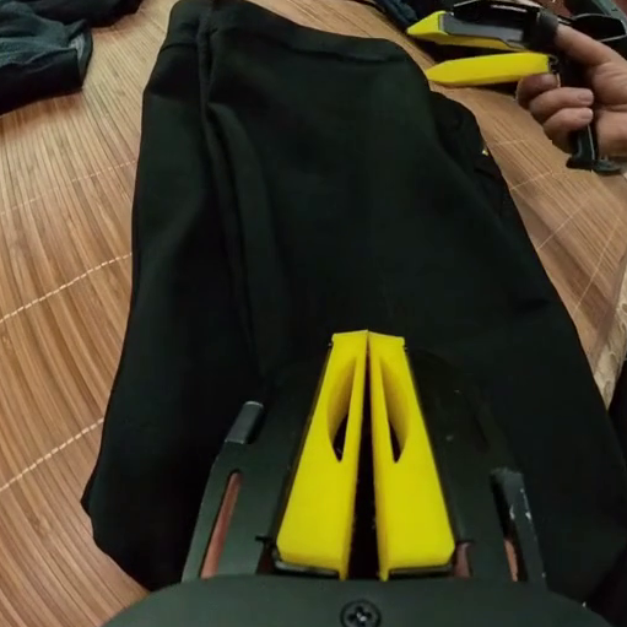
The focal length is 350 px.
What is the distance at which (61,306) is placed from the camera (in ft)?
0.524

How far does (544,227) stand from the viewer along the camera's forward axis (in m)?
0.360

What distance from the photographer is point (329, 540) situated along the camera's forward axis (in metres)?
0.059

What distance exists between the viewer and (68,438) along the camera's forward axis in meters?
0.132

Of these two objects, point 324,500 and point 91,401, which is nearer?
point 324,500

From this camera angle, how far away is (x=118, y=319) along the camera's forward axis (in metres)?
0.166

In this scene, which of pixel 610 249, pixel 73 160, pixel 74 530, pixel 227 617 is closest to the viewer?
pixel 227 617

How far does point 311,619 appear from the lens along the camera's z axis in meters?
0.041

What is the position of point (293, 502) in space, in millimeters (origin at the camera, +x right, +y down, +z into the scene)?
(-5, 40, 67)

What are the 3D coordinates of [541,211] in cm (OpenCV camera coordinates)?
(29.4, -14.2, 38.2)

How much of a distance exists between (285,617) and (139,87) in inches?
14.67

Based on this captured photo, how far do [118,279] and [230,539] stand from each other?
161 mm

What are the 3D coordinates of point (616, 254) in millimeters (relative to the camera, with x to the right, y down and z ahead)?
(494, -112, 428)

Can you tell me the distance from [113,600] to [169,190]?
0.713 feet

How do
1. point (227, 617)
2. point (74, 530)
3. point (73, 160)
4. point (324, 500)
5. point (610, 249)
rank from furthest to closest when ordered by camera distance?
1. point (610, 249)
2. point (73, 160)
3. point (74, 530)
4. point (324, 500)
5. point (227, 617)

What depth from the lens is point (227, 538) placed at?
0.061 m

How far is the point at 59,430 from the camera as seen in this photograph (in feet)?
0.432

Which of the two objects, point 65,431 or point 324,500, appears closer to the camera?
point 324,500

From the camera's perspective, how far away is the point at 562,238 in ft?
1.204

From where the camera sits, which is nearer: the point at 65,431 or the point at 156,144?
the point at 65,431

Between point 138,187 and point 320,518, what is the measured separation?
21.6 centimetres

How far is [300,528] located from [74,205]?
22.7 centimetres

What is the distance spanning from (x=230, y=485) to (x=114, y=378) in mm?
112
